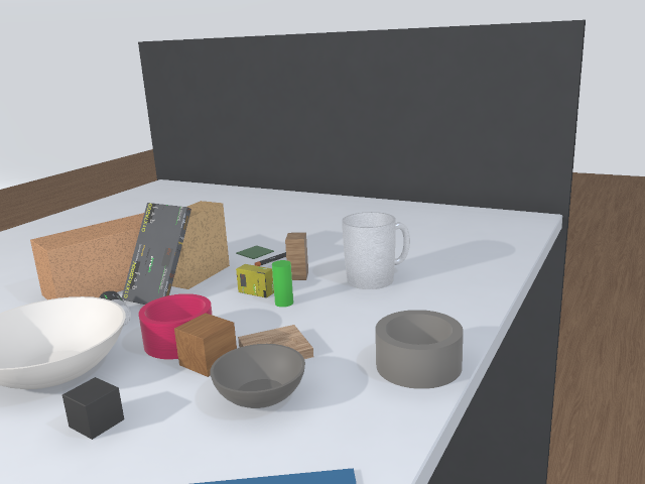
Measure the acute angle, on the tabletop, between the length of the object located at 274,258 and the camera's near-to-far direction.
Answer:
about 48°
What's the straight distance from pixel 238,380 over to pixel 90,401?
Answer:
about 159 mm
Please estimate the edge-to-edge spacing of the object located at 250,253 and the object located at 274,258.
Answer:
about 30 mm
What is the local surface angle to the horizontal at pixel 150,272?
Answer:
about 58°
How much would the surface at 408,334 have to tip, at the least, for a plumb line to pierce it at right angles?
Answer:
about 90°
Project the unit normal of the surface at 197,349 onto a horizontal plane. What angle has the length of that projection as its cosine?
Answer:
about 0°
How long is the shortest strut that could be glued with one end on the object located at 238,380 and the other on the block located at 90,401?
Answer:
about 93 mm
